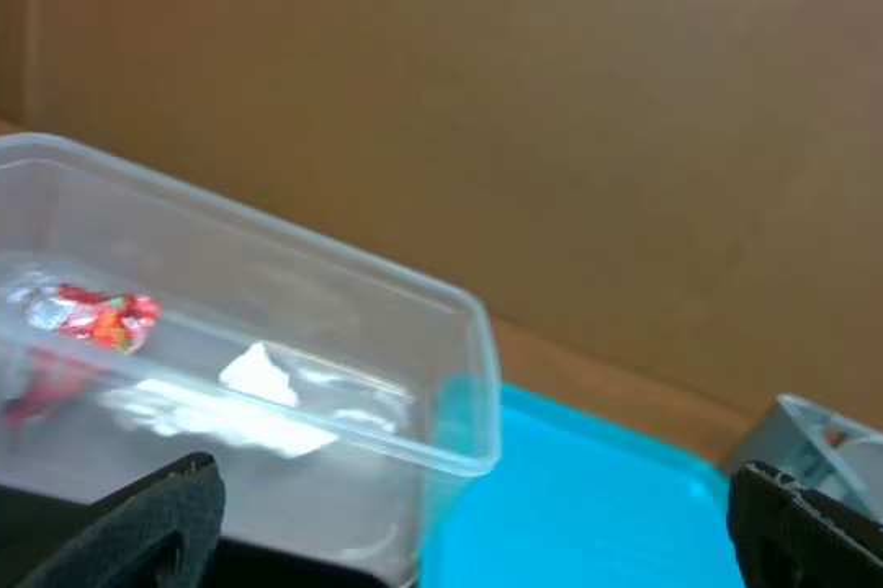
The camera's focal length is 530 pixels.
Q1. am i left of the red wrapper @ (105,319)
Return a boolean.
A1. False

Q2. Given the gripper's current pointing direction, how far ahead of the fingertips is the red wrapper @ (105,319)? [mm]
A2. It's 219 mm.

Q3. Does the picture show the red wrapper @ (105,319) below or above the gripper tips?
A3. The red wrapper @ (105,319) appears above the gripper tips in the picture.

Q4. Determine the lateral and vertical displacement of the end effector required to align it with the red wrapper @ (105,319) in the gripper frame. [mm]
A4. It's 235 mm to the left and 87 mm down in the gripper's frame.

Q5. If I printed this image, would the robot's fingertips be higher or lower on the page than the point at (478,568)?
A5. In the image, the robot's fingertips appear higher than the point at (478,568).

